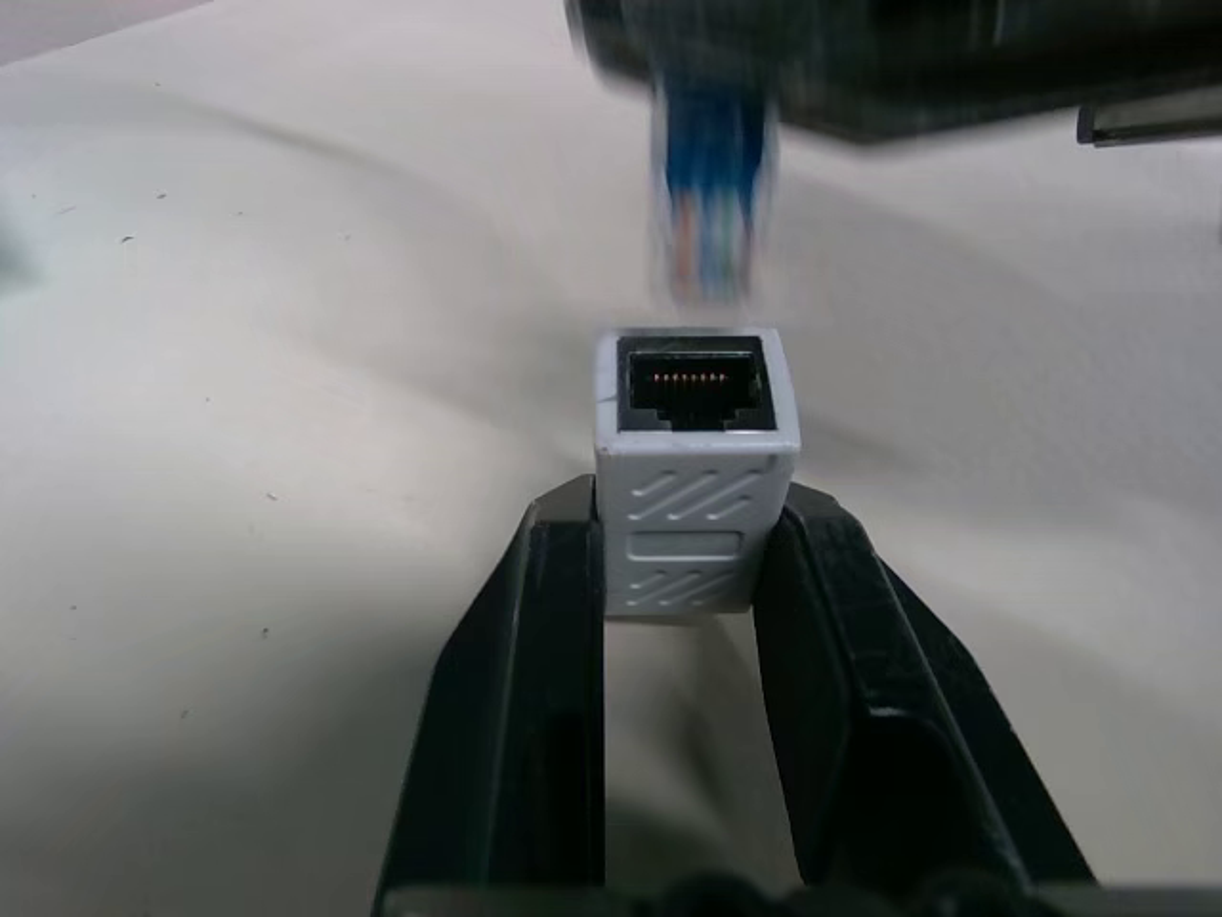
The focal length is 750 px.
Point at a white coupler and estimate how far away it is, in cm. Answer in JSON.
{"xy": [692, 461], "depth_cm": 7.8}
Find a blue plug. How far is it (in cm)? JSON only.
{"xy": [711, 182], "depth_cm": 7.4}
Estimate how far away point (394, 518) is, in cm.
11.3
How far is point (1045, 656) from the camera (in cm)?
9.9
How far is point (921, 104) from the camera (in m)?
0.061
